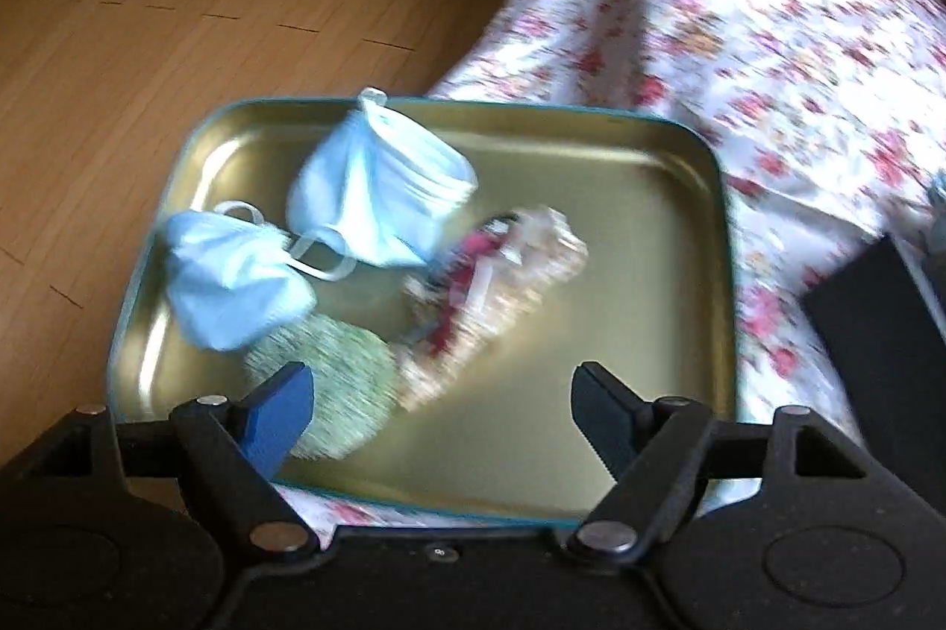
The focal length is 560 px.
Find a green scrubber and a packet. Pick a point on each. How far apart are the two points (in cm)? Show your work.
Green scrubber: pixel (329, 361), depth ≈ 22.8 cm
Packet: pixel (493, 279), depth ≈ 24.0 cm
Offset in the image plane ≈ 7.8 cm
Depth offset = 24.0 − 22.8 = 1.2 cm
Total distance = √(offset in the image plane² + depth offset²) = √(7.8² + 1.2²) = 7.9 cm
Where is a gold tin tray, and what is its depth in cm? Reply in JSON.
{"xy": [665, 175], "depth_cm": 29.7}
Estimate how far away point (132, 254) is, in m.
0.756
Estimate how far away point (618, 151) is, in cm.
30.3
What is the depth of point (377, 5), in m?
0.969
